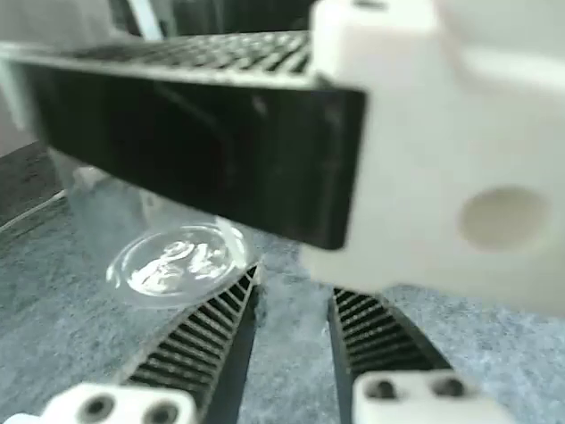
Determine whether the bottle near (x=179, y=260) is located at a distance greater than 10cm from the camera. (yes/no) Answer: yes
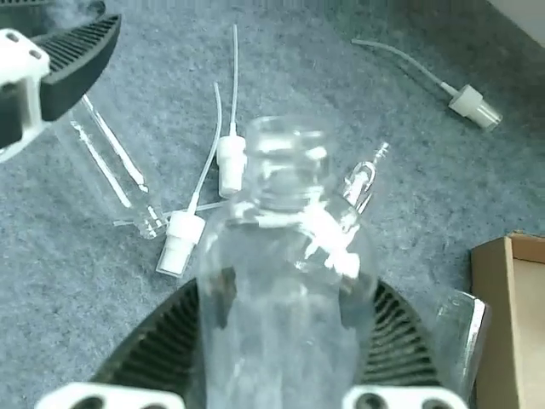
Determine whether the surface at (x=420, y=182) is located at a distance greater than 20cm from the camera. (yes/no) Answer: yes
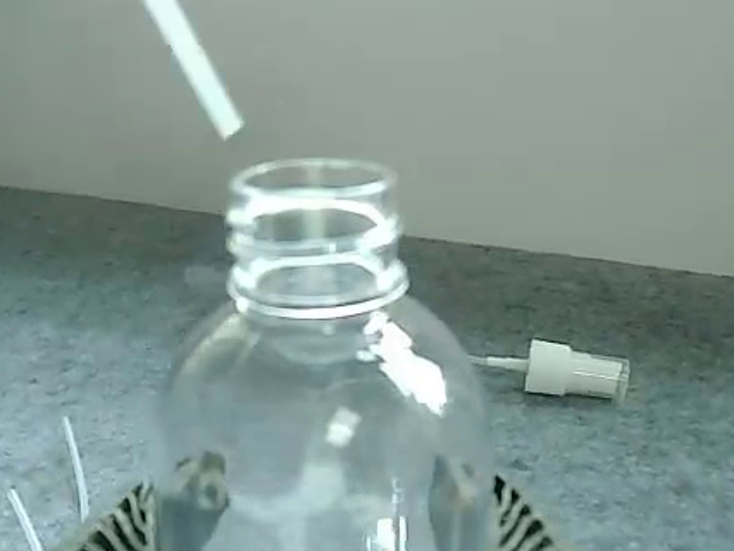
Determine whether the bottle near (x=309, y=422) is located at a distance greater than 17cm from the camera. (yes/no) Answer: no
